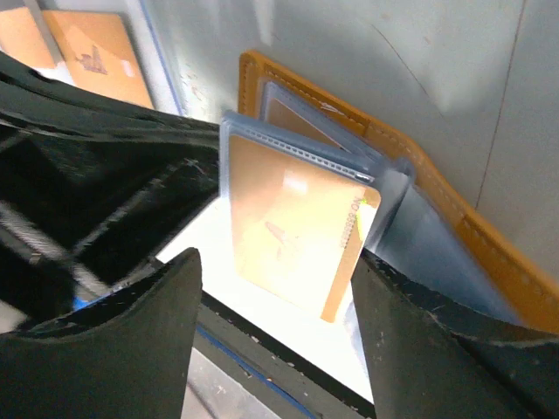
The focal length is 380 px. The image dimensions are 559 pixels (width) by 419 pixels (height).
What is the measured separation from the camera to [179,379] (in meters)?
0.102

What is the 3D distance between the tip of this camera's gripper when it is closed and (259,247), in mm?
7

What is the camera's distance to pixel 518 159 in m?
0.101

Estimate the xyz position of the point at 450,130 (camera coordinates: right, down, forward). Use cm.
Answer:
(4.9, -2.3, 10.8)

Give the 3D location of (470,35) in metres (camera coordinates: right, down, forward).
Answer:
(0.047, -0.043, 0.092)

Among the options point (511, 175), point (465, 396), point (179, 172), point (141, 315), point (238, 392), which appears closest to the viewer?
point (465, 396)

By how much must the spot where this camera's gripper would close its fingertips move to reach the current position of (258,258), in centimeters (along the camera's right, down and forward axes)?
(-0.8, 0.3, 0.7)

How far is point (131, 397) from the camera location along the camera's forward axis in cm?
7.0

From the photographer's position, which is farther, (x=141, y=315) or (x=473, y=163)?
(x=473, y=163)

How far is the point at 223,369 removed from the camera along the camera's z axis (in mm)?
402

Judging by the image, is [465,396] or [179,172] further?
[179,172]

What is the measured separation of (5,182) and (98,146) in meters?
0.027

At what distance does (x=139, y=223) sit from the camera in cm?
13.9

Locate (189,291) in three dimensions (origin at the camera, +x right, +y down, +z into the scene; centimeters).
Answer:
(-2.7, 2.5, 11.3)

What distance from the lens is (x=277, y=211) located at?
0.134 m

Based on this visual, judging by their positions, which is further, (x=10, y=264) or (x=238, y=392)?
(x=238, y=392)

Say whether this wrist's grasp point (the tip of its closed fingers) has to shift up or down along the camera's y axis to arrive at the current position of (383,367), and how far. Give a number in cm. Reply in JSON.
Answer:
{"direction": "down", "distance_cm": 2.2}

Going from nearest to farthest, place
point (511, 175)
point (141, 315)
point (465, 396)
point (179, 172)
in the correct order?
point (465, 396)
point (141, 315)
point (511, 175)
point (179, 172)

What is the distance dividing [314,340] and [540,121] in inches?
7.28

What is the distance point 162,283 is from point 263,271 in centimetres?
6.5

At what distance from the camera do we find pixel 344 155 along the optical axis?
4.39 inches

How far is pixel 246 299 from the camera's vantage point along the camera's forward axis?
0.887ft

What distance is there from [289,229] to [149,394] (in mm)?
72

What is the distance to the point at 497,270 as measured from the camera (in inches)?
4.45

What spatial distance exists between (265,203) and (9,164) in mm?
79

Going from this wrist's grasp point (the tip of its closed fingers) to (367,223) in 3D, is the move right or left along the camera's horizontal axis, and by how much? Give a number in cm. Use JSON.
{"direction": "right", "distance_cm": 2.9}
